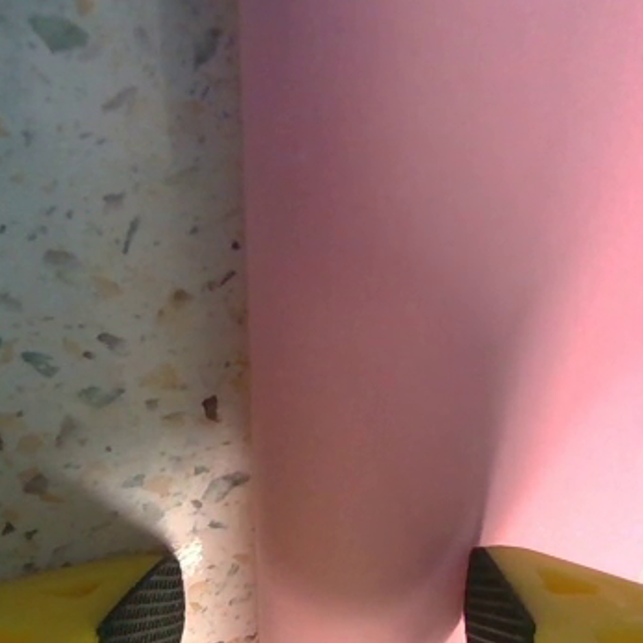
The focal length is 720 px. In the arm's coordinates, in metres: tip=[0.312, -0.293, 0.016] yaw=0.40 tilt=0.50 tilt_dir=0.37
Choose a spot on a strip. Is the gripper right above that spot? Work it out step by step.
Strip: pixel (510, 204)
Going straight down, the gripper lands at: (303, 561)
Offset right in the picture ≈ 0.029 m
Offset up in the picture ≈ 0.045 m
Picture right, in the arm's axes = (cos(yaw), sin(yaw)) = (cos(0.40), sin(0.40)) = (0.921, 0.389)
Picture up, in the arm's axes = (-sin(yaw), cos(yaw)) = (-0.389, 0.921)
Move = offset right × picture right + offset up × picture up = 0.029 × (0.921, 0.389) + 0.045 × (-0.389, 0.921) = (0.009, 0.053) m
New position = tip + move = (0.312, -0.293) + (0.009, 0.053) = (0.321, -0.240) m
Distance to move = √(0.009² + 0.053²) = 0.054 m
Lined up (within 0.02 m)? 0.054 ≥ 0.02, so no
